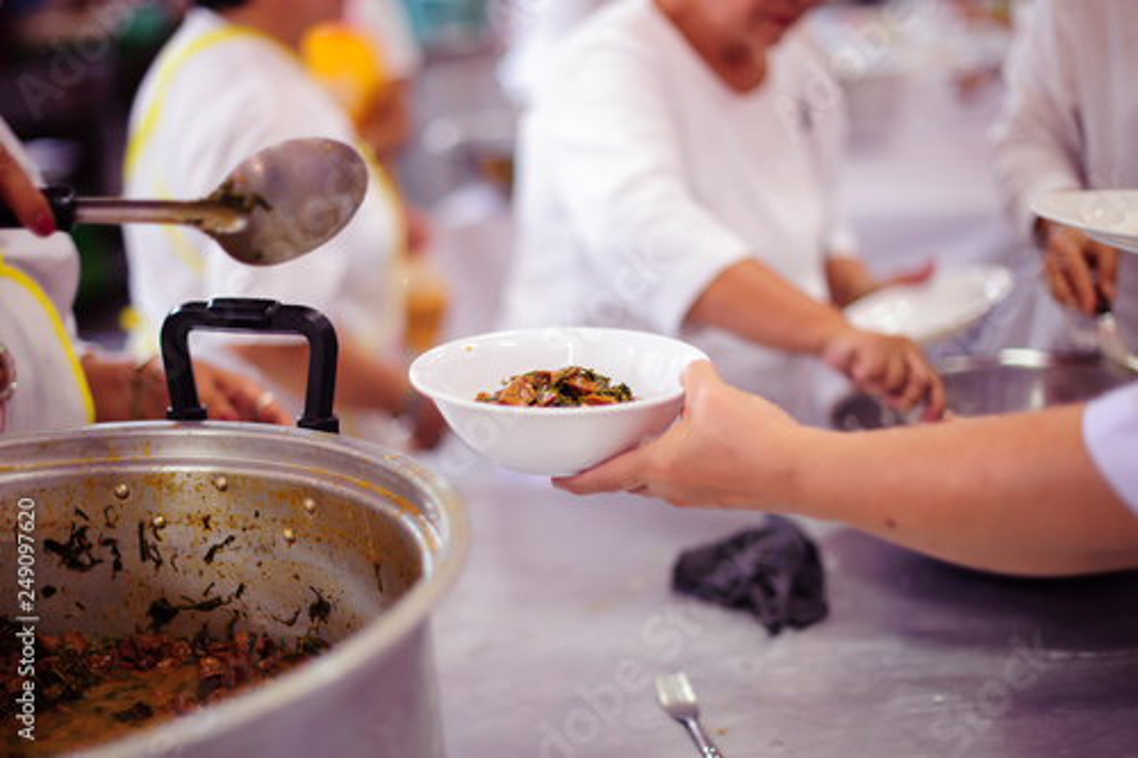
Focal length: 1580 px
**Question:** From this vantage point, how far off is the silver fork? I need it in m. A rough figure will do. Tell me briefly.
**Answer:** The range from the camera to the silver fork is 1.10 meters.

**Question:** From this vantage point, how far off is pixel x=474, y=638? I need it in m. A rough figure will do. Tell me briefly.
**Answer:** The range from the camera to pixel x=474, y=638 is 1.21 meters.

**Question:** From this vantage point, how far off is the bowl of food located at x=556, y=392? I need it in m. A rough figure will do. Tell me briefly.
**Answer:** The range from the camera to the bowl of food located at x=556, y=392 is 0.99 meters.

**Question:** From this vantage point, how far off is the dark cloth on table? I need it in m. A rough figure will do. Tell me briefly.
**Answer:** The range from the camera to the dark cloth on table is 1.23 meters.

